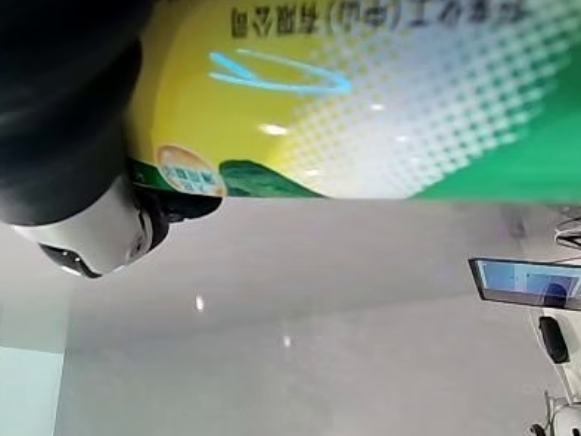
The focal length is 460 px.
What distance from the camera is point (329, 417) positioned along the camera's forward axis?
4.425ft

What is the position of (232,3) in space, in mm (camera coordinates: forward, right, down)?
(79, -10, -37)

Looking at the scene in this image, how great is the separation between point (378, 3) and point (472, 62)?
0.054 feet

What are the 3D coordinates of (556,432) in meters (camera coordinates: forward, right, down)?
(0.987, 0.496, 0.407)

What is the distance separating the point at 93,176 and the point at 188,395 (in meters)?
1.584

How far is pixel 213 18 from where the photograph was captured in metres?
0.081

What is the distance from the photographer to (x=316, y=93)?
0.274 ft

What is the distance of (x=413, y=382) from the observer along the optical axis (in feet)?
4.294

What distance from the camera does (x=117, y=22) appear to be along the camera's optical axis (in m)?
0.063

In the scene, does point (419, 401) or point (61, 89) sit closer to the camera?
point (61, 89)

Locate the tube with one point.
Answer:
(432, 49)

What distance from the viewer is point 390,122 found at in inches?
3.13

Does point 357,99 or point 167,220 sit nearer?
point 357,99

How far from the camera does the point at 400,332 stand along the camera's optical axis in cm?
136.2

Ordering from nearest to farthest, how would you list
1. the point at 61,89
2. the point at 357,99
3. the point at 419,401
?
1. the point at 61,89
2. the point at 357,99
3. the point at 419,401

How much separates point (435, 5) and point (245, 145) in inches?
1.56

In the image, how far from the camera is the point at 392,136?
8.1 centimetres

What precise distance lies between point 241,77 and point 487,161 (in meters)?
0.043
